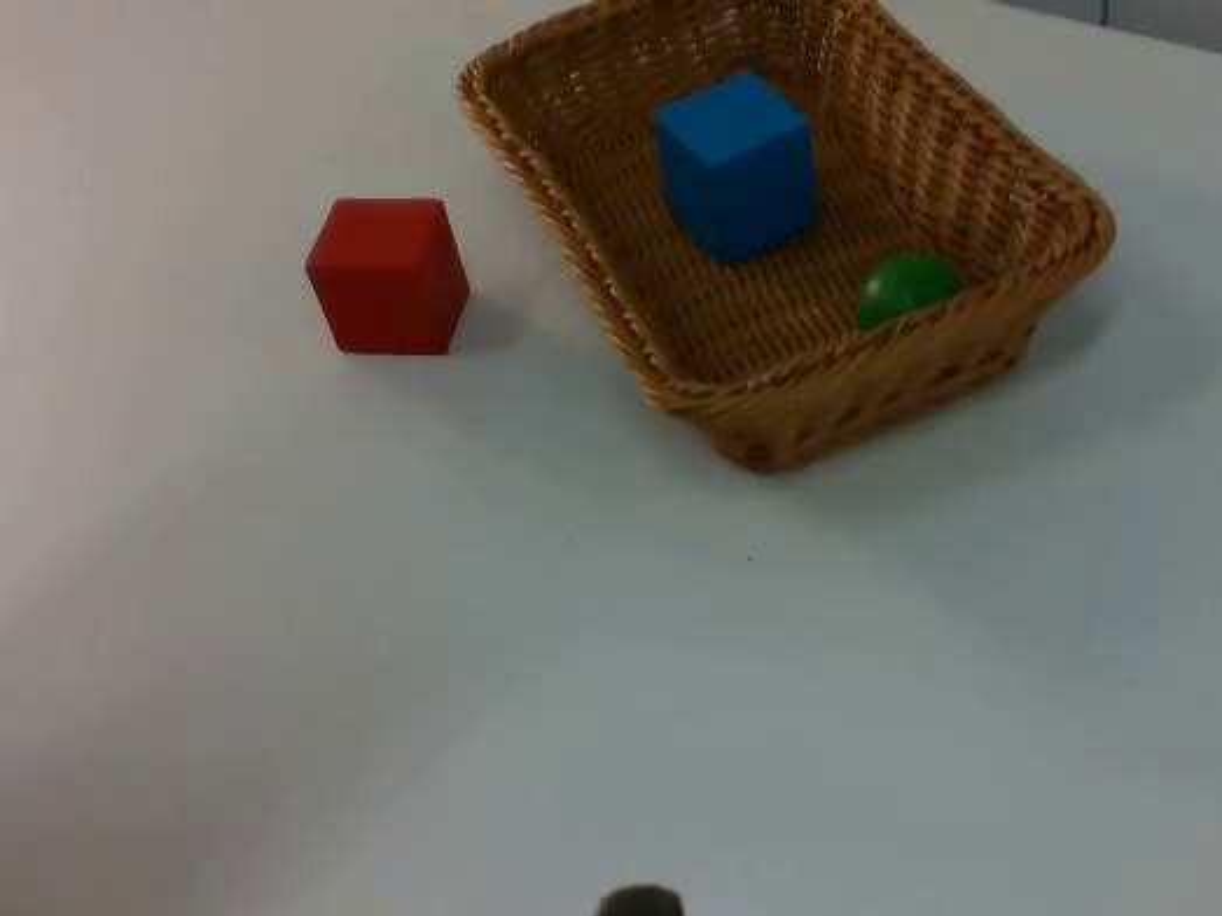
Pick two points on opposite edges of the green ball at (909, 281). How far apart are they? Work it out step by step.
True size ~ 4.0 cm
Edges: (861, 300), (953, 265)
Size in pixels = sqrt((953 - 861)**2 + (300 - 265)**2) = 98 px
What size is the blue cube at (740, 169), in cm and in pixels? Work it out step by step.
True size ~ 7.0 cm
Edges: (706, 90), (772, 244)
Size in pixels = sqrt((772 - 706)**2 + (244 - 90)**2) = 168 px
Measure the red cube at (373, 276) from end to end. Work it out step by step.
True size ~ 6.9 cm
Edges: (309, 276), (466, 276)
Size in pixels = 466 - 309 = 157 px
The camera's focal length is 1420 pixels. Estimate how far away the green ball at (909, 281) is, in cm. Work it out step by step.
Depth = focal length * true size / size in pixels = 1420 * 4.0 / 98 = 58.0 cm
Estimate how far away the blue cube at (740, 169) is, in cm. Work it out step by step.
Depth = focal length * true size / size in pixels = 1420 * 7.0 / 168 = 59.2 cm
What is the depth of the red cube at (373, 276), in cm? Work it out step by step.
Depth = focal length * true size / size in pixels = 1420 * 6.9 / 157 = 62.4 cm
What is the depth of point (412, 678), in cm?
50.6
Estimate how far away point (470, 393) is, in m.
0.61
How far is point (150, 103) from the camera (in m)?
0.79
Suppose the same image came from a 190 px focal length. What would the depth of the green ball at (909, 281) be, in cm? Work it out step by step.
Depth = focal length * true size / size in pixels = 190 * 4.0 / 98 = 7.8 cm
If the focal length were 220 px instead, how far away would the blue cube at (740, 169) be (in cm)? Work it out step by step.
Depth = focal length * true size / size in pixels = 220 * 7.0 / 168 = 9.2 cm
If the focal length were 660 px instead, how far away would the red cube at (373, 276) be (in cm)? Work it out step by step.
Depth = focal length * true size / size in pixels = 660 * 6.9 / 157 = 29.0 cm
